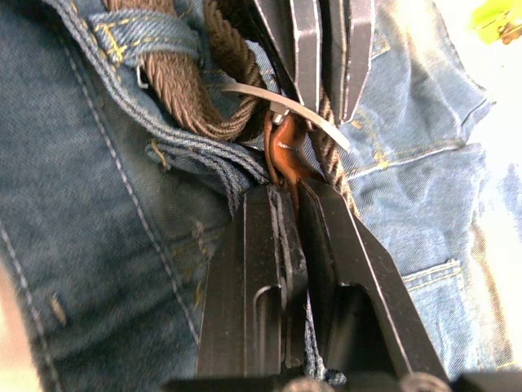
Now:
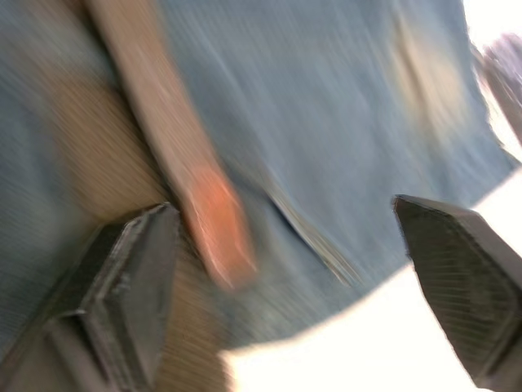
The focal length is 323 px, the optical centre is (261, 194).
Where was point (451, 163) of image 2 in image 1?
out of view
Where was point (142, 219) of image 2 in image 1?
on the gripper
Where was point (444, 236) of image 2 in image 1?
on the gripper
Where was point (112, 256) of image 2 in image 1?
on the gripper
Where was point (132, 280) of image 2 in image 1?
on the gripper
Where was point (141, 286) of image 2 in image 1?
on the gripper
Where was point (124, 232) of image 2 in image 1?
on the gripper
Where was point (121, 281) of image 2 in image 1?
on the gripper
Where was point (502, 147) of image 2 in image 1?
out of view
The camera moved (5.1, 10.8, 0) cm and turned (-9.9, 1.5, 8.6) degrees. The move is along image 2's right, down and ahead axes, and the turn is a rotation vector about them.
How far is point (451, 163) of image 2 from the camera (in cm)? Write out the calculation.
Same point in image 1: out of view, so can't triangulate
Depth ≈ 25.6 cm
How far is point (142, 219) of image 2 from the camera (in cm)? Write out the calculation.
Same point in image 1: it moves with the camera, so can't triangulate
Depth ≈ 7.7 cm
